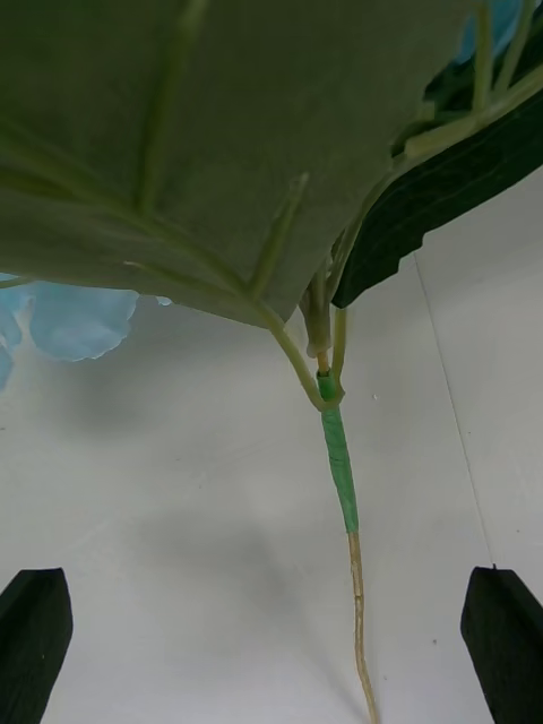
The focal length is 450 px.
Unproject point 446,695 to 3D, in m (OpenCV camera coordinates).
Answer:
(0.072, 0.136, 0.179)

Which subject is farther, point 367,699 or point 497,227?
point 367,699

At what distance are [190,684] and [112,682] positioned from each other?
0.091 feet

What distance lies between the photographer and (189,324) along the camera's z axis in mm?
127

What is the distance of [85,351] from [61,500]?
0.166ft

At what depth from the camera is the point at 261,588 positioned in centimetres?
15.4

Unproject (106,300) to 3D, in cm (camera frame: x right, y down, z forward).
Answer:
(-4.3, -1.7, 11.8)

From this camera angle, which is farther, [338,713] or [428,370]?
[338,713]

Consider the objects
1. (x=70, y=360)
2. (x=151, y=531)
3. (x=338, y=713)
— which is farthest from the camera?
(x=338, y=713)

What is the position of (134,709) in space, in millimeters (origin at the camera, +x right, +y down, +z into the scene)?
(-50, 128, 162)

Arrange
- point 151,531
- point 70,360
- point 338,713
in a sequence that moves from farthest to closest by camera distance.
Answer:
point 338,713, point 151,531, point 70,360

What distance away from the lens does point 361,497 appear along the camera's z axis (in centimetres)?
15.0

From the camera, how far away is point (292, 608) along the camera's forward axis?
0.519 feet

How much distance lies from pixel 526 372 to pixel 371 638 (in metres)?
0.113

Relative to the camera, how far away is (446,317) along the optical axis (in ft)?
0.448

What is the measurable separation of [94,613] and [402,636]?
0.113 meters

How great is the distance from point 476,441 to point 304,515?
0.063 meters

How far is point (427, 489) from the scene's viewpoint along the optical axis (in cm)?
15.2

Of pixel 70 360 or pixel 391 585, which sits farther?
pixel 391 585

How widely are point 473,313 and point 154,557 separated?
129mm

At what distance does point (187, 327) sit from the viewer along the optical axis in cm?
12.8

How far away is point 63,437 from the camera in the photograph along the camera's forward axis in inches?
5.18

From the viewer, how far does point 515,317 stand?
139 mm
